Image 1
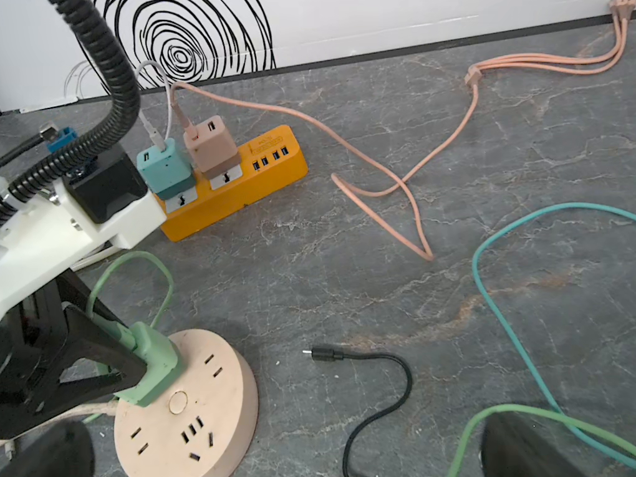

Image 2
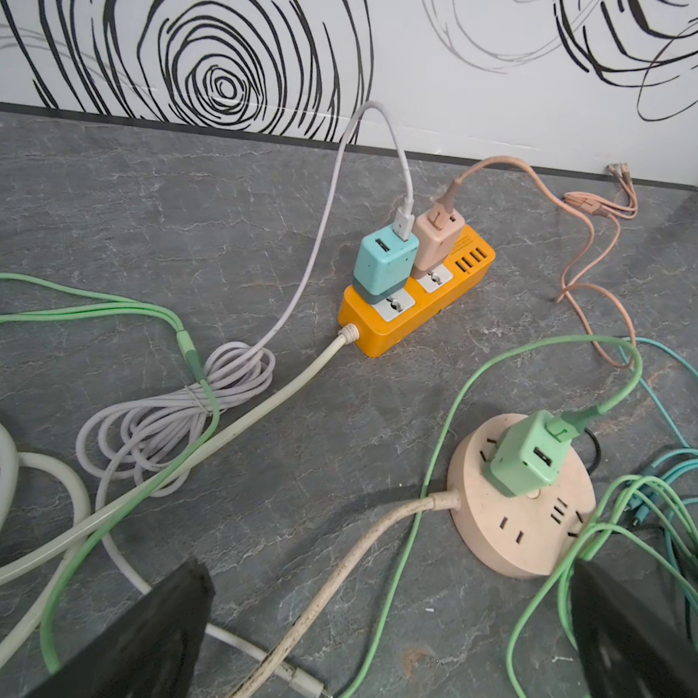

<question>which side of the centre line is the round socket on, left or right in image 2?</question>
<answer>right</answer>
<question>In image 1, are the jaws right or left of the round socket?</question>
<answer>right</answer>
